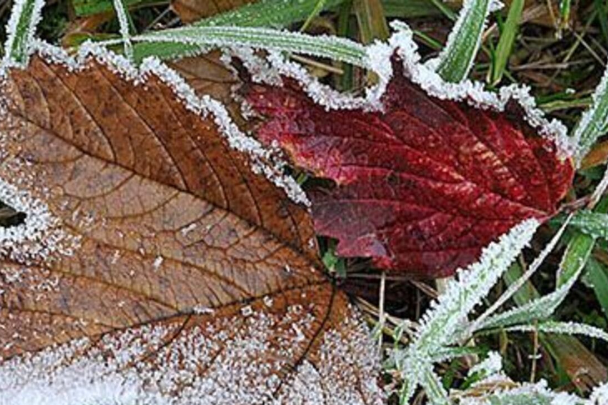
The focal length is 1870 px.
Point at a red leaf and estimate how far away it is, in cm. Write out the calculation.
Location: (415, 173)
Endpoints: (259, 138), (557, 199)
Span in pixels = sqrt((557 - 259)**2 + (199 - 138)**2) = 304 px
True span ~ 4.5 cm
Depth = focal length * true span / span in pixels = 1870 * 4.5 / 304 = 27.7 cm
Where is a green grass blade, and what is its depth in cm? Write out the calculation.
Location: (262, 40)
Endpoints: (132, 38), (364, 49)
Span in pixels = sqrt((364 - 132)**2 + (49 - 38)**2) = 232 px
True span ~ 3.5 cm
Depth = focal length * true span / span in pixels = 1870 * 3.5 / 232 = 28.2 cm
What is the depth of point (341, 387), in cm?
27.3
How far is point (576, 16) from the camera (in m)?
0.302
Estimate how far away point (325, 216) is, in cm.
27.9
